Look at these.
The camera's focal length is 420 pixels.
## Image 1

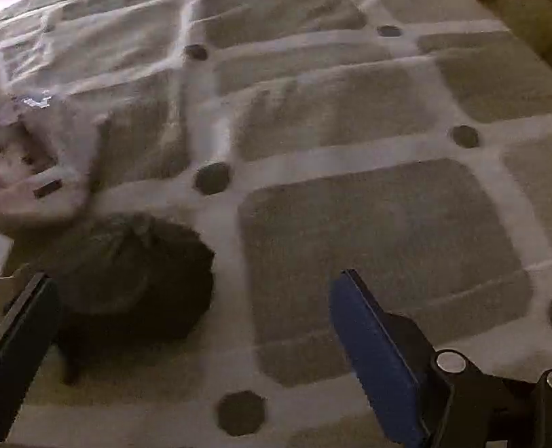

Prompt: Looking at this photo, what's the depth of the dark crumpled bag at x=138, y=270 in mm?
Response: 122 mm

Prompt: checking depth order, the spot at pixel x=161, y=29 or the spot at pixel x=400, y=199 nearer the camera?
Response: The spot at pixel x=400, y=199

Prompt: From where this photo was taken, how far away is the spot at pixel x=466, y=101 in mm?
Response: 202 mm

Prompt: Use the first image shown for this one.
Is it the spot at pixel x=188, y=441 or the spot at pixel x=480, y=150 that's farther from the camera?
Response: The spot at pixel x=480, y=150

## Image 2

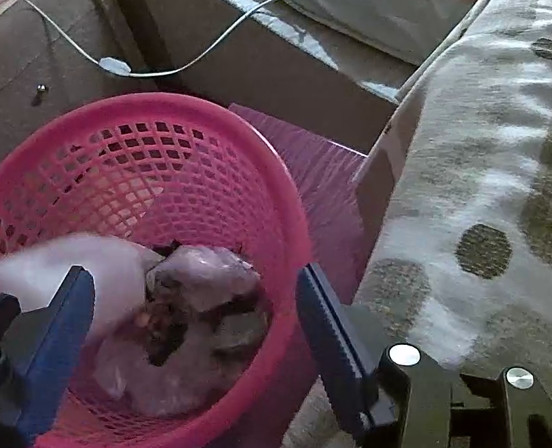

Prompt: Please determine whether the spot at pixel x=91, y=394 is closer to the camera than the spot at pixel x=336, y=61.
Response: Yes

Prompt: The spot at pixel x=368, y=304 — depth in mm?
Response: 127 mm

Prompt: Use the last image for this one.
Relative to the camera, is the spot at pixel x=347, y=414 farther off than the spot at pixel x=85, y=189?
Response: No

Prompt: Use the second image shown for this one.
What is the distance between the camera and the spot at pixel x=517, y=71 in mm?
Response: 140 mm

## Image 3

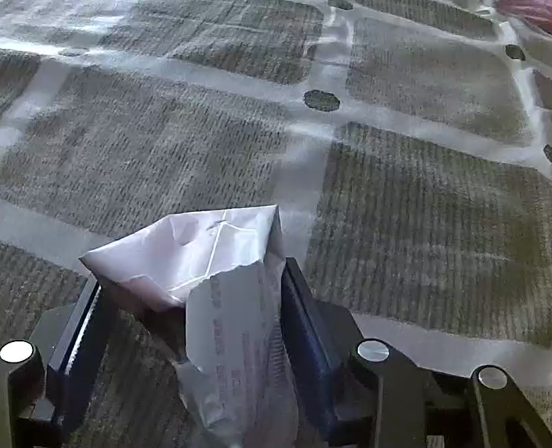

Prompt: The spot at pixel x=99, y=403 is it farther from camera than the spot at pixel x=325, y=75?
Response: No

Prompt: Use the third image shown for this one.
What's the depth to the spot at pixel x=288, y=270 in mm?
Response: 106 mm

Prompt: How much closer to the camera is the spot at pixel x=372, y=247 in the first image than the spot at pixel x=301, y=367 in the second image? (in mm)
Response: 163 mm

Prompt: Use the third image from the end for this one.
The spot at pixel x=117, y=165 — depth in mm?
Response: 186 mm

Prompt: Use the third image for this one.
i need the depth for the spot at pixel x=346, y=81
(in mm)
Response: 191 mm

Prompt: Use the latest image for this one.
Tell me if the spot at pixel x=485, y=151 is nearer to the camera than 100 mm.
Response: No

